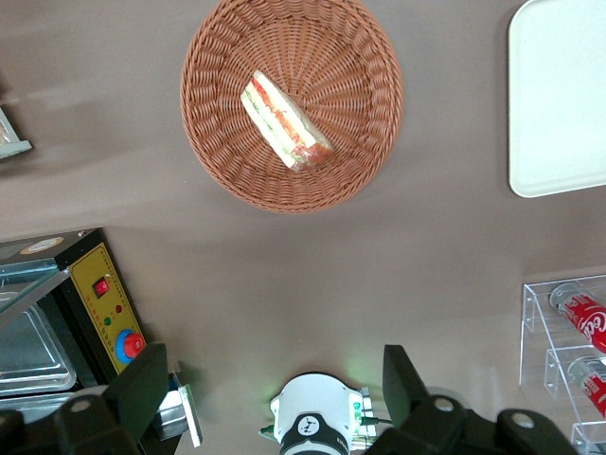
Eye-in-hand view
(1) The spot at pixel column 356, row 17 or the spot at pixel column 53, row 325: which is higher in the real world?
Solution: It's the spot at pixel column 53, row 325.
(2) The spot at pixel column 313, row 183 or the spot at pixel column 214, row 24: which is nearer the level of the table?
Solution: It's the spot at pixel column 313, row 183.
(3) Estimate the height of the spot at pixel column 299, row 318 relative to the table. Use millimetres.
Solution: Its height is 0 mm.
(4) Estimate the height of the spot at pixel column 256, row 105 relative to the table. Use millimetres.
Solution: Its height is 57 mm.
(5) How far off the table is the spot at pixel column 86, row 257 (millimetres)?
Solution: Its height is 64 mm.
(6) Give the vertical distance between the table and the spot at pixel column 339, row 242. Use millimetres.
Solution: Its height is 0 mm.
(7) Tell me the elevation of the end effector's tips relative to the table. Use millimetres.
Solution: I'd estimate 432 mm.
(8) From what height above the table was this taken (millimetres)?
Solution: It's 561 mm up.
